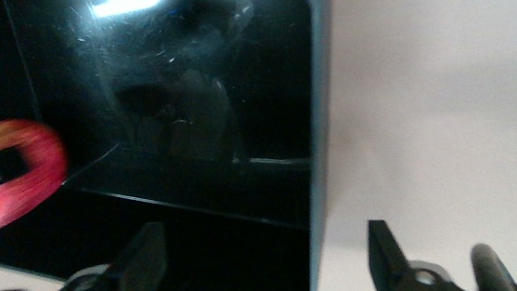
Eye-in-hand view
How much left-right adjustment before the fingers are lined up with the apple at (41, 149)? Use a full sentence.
The side offset from the fingertips to the apple at (41, 149) works out to 210mm left.
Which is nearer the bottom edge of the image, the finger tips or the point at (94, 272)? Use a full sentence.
The point at (94, 272) is nearer the bottom of the image than the finger tips.
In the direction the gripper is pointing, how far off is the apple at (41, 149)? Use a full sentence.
The approach-axis offset between the TCP and the apple at (41, 149) is 156mm.
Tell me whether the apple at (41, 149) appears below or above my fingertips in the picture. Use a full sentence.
The apple at (41, 149) appears above the fingertips in the picture.
